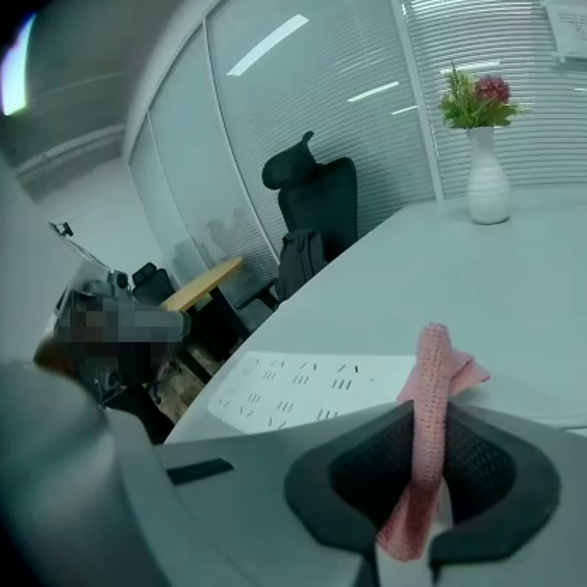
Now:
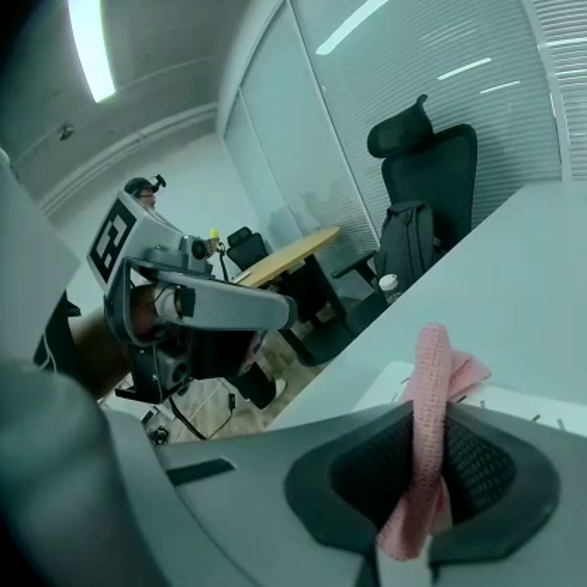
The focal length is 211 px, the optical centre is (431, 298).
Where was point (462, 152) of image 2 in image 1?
[345, 182]
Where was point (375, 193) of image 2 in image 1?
[275, 221]
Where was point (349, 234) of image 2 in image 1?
[253, 263]
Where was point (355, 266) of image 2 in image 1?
[257, 295]
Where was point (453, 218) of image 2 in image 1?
[343, 242]
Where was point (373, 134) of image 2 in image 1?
[267, 168]
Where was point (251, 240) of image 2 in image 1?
[156, 276]
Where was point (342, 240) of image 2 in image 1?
[248, 269]
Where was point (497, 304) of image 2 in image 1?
[329, 309]
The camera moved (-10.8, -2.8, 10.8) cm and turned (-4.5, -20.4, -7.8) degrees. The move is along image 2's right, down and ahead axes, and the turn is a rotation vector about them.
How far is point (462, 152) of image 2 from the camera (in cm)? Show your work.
In image 1: (345, 182)
Lens distortion: too large to triangulate
Depth by eye ≈ 66.5 cm
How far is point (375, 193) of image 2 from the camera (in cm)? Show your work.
In image 1: (275, 221)
Lens distortion: too large to triangulate
Depth by eye ≈ 117.7 cm
